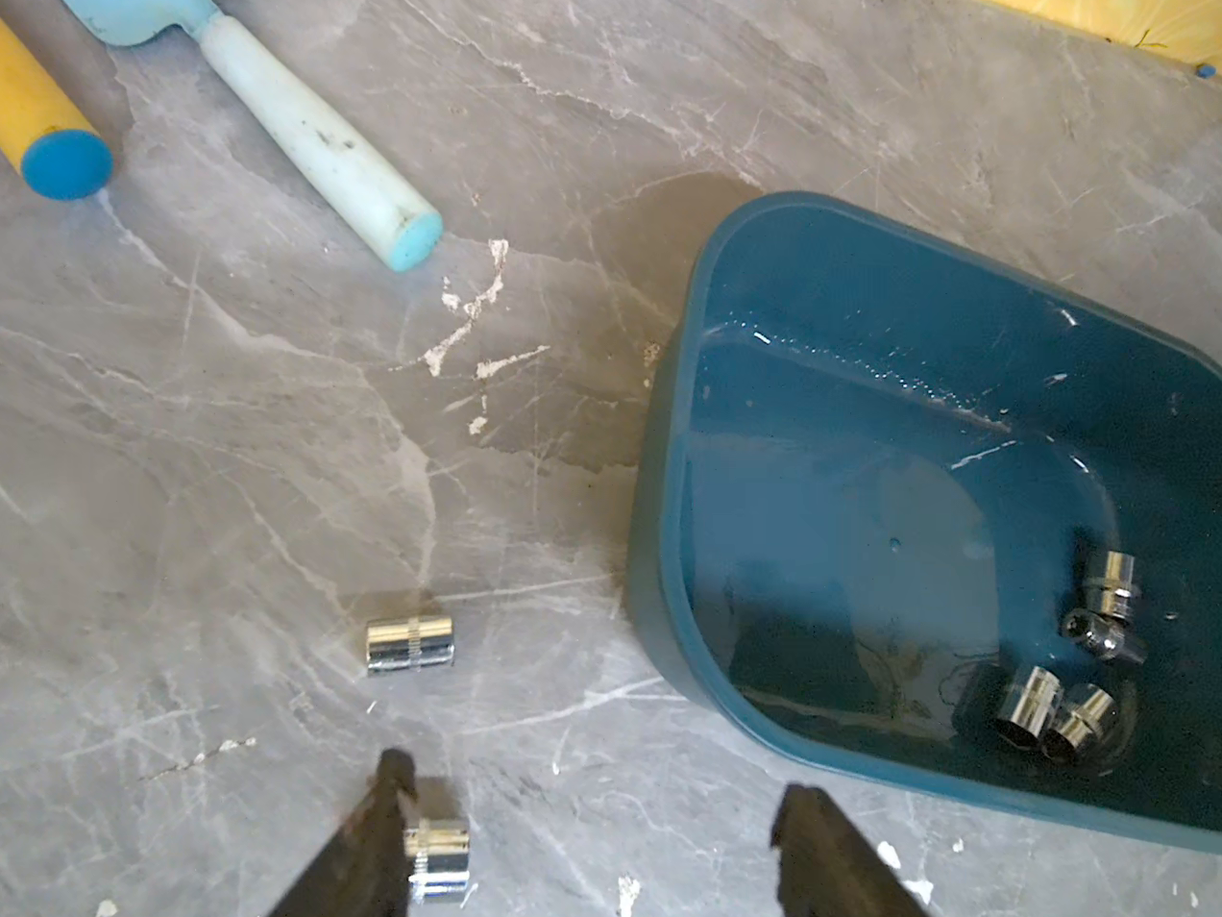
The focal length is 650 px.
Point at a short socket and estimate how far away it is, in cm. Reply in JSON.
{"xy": [1027, 706], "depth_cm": 23.4}
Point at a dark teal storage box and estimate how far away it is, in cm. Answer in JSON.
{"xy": [912, 421], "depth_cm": 27.6}
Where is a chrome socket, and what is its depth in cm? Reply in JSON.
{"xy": [1104, 637], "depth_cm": 25.5}
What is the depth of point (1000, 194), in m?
0.342
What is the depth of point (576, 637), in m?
0.214
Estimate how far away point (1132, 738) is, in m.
0.254
